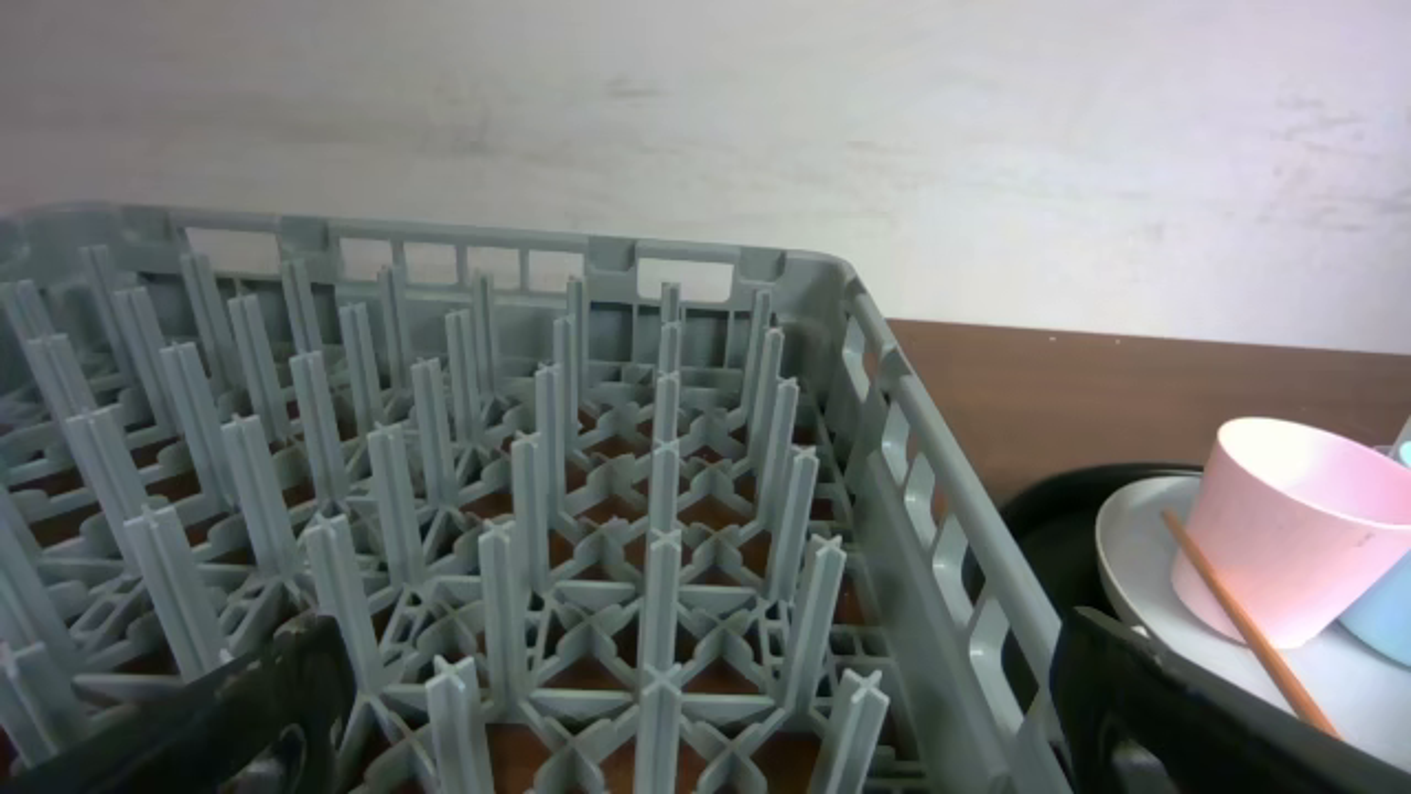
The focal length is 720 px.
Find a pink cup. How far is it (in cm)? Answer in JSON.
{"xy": [1301, 514], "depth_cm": 27.8}
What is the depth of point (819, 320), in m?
0.461
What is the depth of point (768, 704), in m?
0.265
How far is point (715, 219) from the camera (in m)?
0.589
